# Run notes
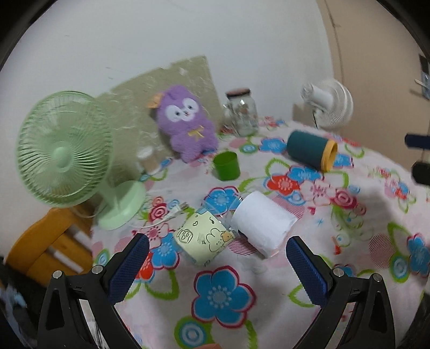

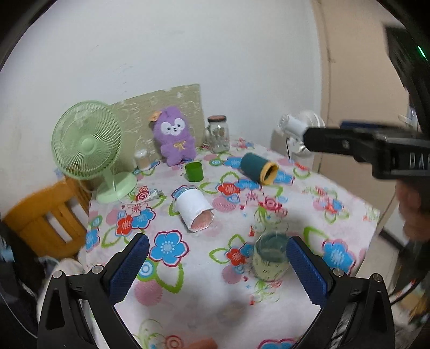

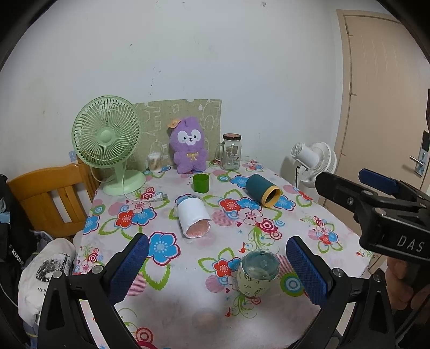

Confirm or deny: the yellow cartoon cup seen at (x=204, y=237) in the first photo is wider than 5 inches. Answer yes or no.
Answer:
No.
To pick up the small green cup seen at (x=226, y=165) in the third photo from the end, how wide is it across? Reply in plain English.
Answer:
About 1.9 inches.
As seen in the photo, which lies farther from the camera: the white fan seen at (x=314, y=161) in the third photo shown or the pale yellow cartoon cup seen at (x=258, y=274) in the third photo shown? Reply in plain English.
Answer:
It would be the white fan.
